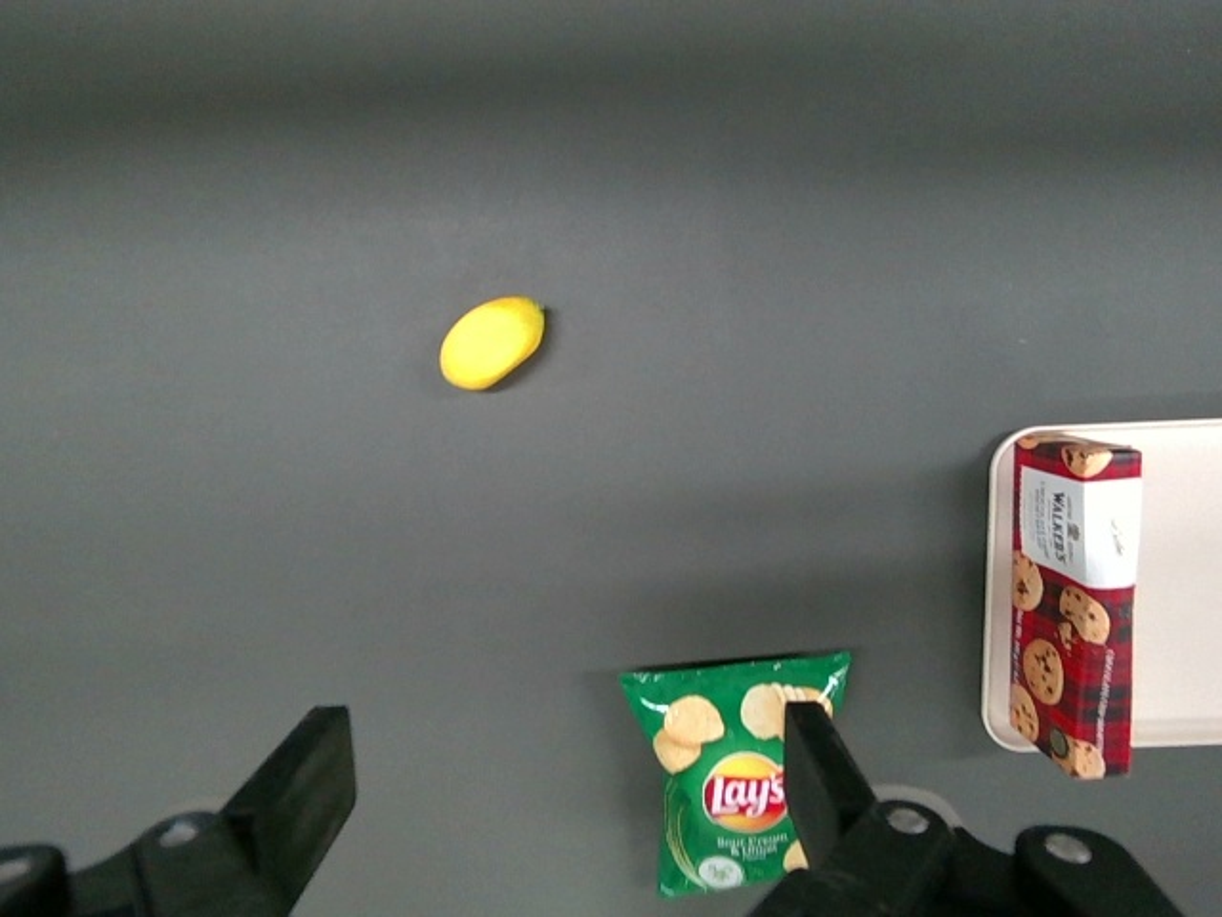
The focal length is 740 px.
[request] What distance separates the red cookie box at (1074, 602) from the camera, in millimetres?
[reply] ~497 mm
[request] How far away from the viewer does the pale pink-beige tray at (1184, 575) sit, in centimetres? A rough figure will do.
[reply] ~58 cm
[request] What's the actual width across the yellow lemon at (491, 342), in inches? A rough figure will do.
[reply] ~2 in
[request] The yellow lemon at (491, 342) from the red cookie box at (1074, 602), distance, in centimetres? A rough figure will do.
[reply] ~43 cm
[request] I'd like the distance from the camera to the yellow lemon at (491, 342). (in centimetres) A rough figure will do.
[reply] ~52 cm
